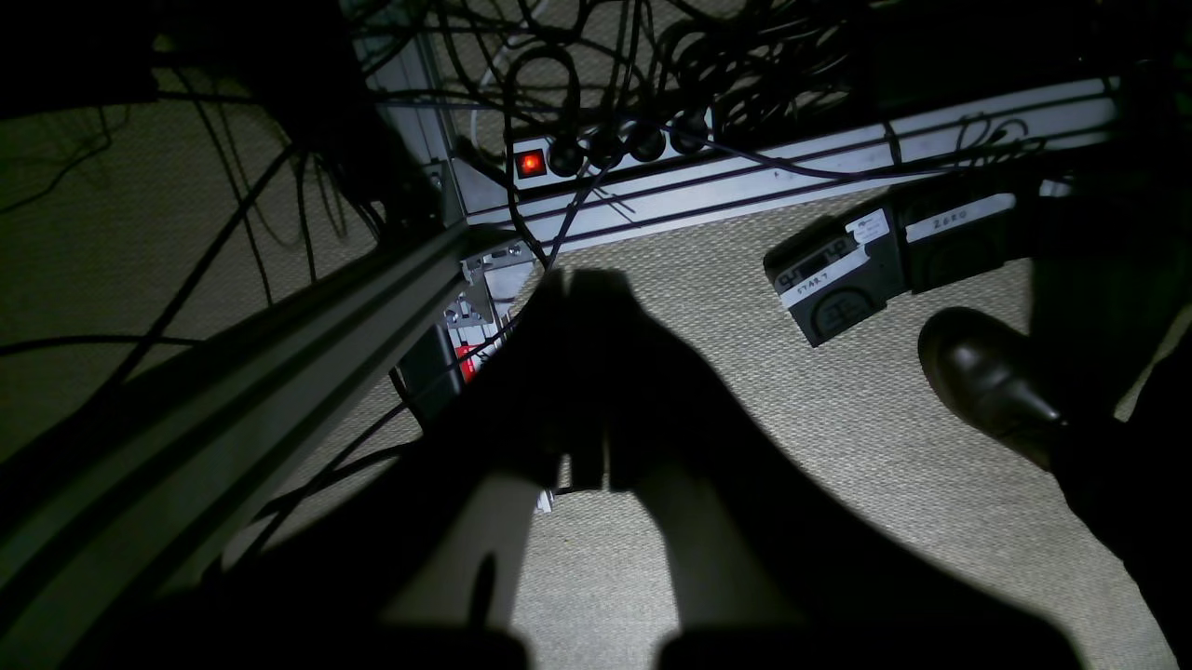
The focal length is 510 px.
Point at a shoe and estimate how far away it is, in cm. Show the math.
Pixel: (988, 378)
Edge pixels: (970, 426), (1023, 335)
Size in pixels = sqrt((1023 - 970)^2 + (426 - 335)^2) = 105 px
True size: about 12.9 cm
Depth = focal length * true size / size in pixels = 510 * 12.9 / 105 = 62.7 cm
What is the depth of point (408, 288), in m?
0.401
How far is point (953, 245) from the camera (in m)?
0.555
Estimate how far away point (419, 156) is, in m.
0.547
